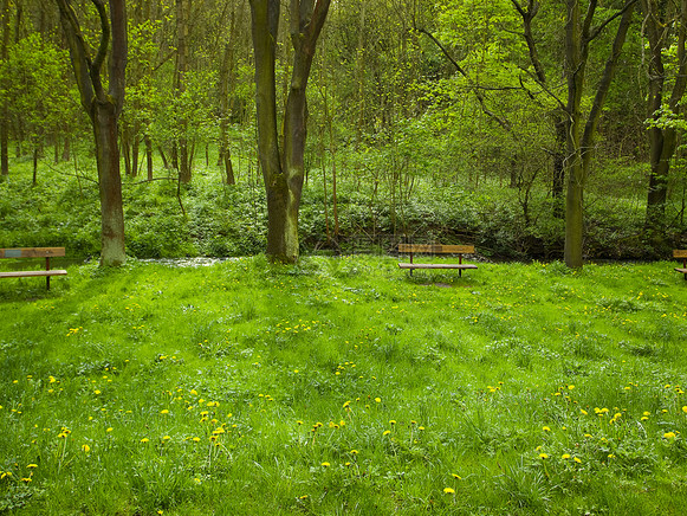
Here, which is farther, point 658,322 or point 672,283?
point 672,283

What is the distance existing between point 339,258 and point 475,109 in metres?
6.91

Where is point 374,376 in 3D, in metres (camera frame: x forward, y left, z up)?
(5.77, -0.39, -1.48)

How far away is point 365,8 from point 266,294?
1925 centimetres

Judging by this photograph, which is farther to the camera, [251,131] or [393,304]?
[251,131]

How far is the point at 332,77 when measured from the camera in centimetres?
1931

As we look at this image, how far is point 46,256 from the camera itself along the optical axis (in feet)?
35.8

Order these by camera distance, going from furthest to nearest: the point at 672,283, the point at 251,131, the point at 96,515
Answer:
the point at 251,131
the point at 672,283
the point at 96,515

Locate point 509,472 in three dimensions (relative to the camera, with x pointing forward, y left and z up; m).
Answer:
(3.37, -1.22, -1.58)

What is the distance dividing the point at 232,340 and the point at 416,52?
20.3 meters

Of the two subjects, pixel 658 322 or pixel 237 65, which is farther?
pixel 237 65

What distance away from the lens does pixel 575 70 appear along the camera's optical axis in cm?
1211

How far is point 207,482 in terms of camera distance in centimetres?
338

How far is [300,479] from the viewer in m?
3.39

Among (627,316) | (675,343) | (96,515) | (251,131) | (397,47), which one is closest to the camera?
(96,515)

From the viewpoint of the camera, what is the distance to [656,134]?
1701 cm

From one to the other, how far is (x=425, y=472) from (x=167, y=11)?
31.0 metres

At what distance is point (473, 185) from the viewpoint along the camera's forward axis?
19.4 metres

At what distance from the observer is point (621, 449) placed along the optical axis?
3.50 meters

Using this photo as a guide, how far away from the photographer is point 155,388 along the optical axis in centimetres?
538

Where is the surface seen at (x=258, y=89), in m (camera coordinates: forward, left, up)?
(12.48, 2.24, 4.48)

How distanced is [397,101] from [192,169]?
12655 mm

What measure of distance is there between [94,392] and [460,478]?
4149 millimetres
